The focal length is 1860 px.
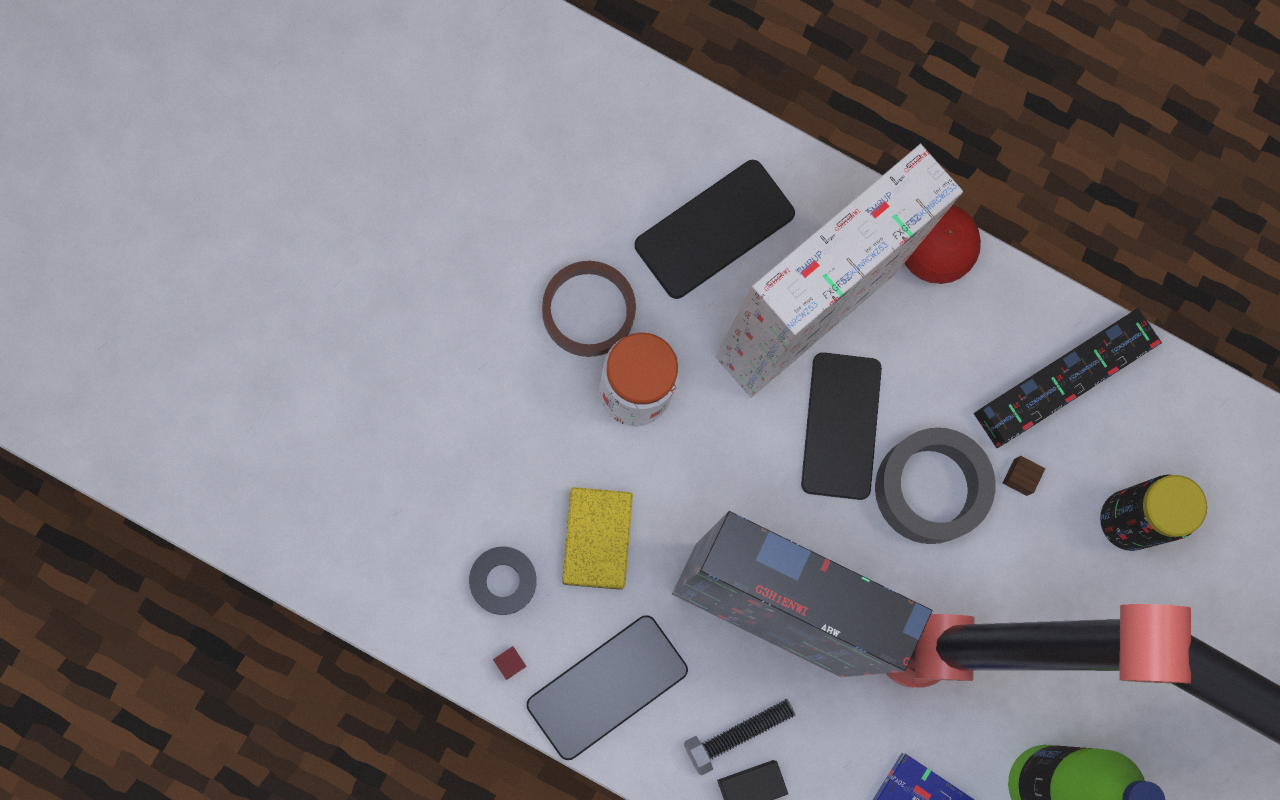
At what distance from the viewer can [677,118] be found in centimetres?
189.2

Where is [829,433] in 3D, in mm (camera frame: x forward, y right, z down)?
(1840, 187, 33)

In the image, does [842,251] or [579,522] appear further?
[579,522]

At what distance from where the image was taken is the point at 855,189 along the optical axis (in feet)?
6.202

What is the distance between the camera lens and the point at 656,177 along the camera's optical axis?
1.881m

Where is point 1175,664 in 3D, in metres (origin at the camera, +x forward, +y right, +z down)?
(1.389, 0.399, 0.197)

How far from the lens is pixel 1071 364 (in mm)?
1834

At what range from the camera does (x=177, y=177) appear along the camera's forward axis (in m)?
1.854

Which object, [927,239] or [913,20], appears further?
[913,20]

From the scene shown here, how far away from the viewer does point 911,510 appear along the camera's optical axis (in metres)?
1.792

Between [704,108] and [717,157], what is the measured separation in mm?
53

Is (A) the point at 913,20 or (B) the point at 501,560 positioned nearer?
(B) the point at 501,560

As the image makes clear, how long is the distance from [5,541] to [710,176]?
1.110 metres

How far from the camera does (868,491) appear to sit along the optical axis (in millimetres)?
1833

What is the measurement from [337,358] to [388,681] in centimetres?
70.0

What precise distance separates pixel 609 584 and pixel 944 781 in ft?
1.215

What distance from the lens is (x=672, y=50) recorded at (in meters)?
2.562
